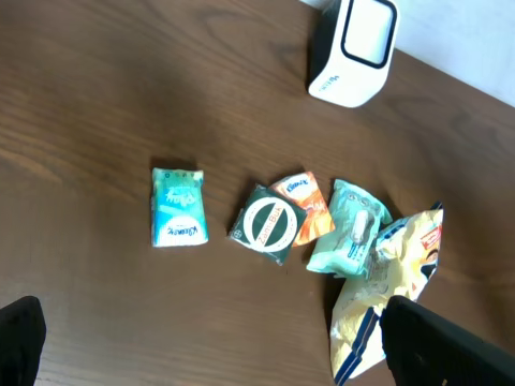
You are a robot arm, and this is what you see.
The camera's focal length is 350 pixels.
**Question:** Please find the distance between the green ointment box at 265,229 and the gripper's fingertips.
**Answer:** 26.6 cm

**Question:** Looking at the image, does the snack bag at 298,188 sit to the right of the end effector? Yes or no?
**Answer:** yes

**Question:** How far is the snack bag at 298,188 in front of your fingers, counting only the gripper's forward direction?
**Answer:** 28.0 cm

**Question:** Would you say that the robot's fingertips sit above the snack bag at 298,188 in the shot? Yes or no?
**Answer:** no

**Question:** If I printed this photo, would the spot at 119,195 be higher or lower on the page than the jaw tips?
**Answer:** higher

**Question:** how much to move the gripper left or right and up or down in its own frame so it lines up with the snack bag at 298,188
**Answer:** 9.9 cm right; 9.3 cm down

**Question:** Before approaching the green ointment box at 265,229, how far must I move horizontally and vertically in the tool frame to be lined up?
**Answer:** 5.7 cm right; 11.7 cm down

